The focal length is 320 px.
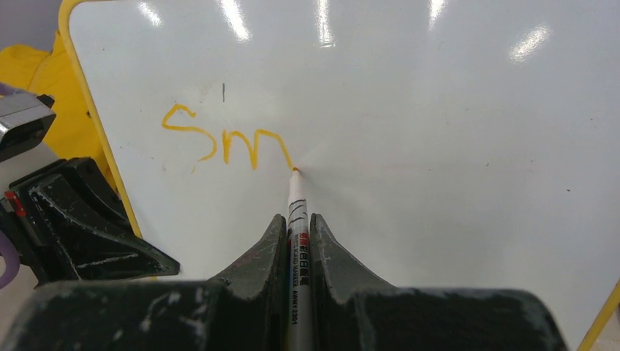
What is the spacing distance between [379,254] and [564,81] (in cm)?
14.1

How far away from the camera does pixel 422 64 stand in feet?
0.52

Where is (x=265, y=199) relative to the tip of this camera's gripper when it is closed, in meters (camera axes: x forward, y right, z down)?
(0.070, -0.027, -0.005)

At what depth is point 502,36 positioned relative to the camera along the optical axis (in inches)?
5.68

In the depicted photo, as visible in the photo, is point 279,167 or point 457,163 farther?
point 279,167

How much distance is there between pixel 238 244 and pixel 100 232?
0.368ft

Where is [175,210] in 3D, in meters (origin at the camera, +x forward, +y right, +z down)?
(0.243, -0.104, 0.026)

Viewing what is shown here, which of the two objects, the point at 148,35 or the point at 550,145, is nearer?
the point at 550,145

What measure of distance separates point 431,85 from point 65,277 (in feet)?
1.02

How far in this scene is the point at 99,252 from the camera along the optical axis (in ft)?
0.84

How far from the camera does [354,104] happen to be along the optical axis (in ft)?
0.57

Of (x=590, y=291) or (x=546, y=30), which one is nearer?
(x=546, y=30)

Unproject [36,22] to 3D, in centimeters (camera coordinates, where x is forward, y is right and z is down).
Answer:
(57.9, -50.6, -28.7)

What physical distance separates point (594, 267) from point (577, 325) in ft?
0.17

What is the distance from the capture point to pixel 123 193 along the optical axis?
0.25 metres

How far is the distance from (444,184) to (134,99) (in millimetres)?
202

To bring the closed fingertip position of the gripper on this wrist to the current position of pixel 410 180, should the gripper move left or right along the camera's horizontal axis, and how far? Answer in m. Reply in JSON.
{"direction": "right", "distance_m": 0.063}

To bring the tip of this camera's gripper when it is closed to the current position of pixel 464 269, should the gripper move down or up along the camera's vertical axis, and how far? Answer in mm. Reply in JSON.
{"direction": "down", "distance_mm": 40}

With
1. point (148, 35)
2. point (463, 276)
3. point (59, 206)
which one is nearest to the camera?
point (148, 35)

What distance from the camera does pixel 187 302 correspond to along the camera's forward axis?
3.3 centimetres

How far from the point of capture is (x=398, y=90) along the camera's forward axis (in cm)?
16.6

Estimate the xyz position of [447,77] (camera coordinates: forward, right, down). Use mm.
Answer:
(158, 69, -50)

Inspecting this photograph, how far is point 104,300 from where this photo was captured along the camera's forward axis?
33mm

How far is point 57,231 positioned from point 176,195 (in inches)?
3.90

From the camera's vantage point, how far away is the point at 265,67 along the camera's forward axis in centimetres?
17.6

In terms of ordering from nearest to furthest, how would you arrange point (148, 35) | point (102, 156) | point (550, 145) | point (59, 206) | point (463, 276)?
point (550, 145) < point (148, 35) < point (463, 276) < point (59, 206) < point (102, 156)

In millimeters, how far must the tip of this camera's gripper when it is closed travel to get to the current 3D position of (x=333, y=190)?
58
